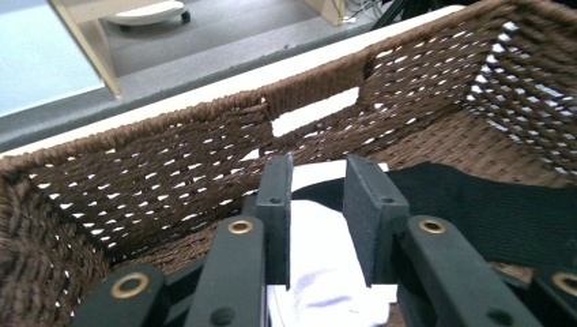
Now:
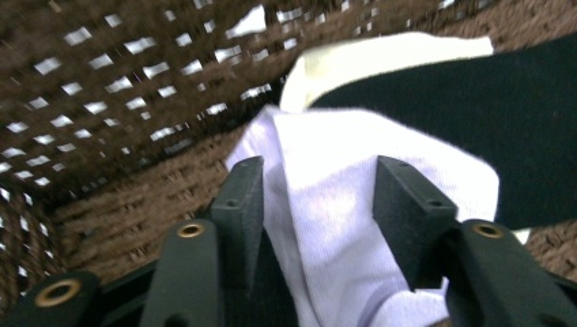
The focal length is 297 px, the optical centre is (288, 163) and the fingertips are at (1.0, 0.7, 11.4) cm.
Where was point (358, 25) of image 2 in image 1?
[312, 155]
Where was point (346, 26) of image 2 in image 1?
[304, 156]
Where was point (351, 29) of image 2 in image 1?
[308, 157]
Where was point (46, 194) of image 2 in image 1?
[112, 254]
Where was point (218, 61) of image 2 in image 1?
[232, 174]
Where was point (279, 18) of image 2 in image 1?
[266, 153]
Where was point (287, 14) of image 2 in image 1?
[270, 151]
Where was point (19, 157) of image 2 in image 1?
[110, 224]
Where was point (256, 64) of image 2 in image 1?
[252, 175]
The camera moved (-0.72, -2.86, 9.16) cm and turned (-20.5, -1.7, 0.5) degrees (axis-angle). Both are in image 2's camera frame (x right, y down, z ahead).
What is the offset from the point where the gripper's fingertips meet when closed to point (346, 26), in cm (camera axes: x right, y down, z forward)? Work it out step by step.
Match in image 1: (304, 156)
Lens distortion: small
Corrected for the turn = (304, 156) rotated by (20.5, 1.7, -0.5) degrees = (314, 44)
Parallax in x = 314 - 346 = -32 px
Pixels from centre = 314 - 288 = 26 px
Depth = (focal length × move right - pixels from centre × move ahead) / parallax = (297 × (-0.72) - 26 × 9.16) / (-32) = (-213.84 - 238.16) / (-32) = -452 / (-32) = 14.1 cm
Right of the camera = (x - centre x) × depth / focal length = (346 - 288) × 14.1 / 297 = 2.8 cm
Down from the camera = (y - centre y) × depth / focal length = (26 - 163) × 14.1 / 297 = -6.5 cm
From the fingertips = (right, down, depth) - fingertips = (2.8, -6.5, 14.1) - (1.0, 0.7, 11.4) = (1.8, -7.2, 2.7) cm
Would the fingertips close on that exact spot? no
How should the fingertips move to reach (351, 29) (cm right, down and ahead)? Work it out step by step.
Match in image 1: (308, 157)
Lens distortion: small
Corrected for the turn = (308, 157) rotated by (20.5, 1.7, -0.5) degrees = (318, 45)
Parallax in x = 318 - 351 = -33 px
Pixels from centre = 318 - 288 = 30 px
Depth = (focal length × move right - pixels from centre × move ahead) / parallax = (297 × (-0.72) - 30 × 9.16) / (-33) = (-213.84 - 274.8) / (-33) = -488.64 / (-33) = 14.8 cm
Right of the camera = (x - centre x) × depth / focal length = (351 - 288) × 14.8 / 297 = 3.1 cm
Down from the camera = (y - centre y) × depth / focal length = (29 - 163) × 14.8 / 297 = -6.7 cm
From the fingertips = (right, down, depth) - fingertips = (3.1, -6.7, 14.8) - (1.0, 0.7, 11.4) = (2.1, -7.4, 3.4) cm
Would the fingertips close on that exact spot? no
